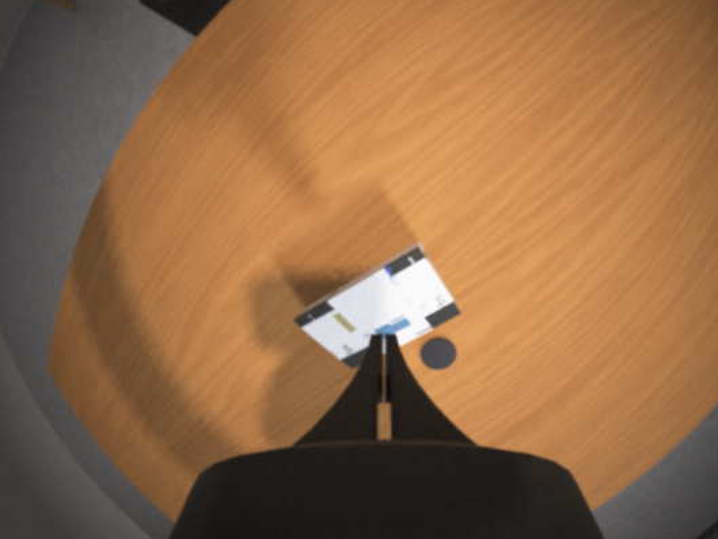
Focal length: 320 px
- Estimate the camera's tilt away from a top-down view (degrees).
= 17
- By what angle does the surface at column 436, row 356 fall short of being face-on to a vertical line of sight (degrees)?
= 0
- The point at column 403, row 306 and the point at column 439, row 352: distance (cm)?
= 4
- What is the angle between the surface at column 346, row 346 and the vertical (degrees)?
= 63
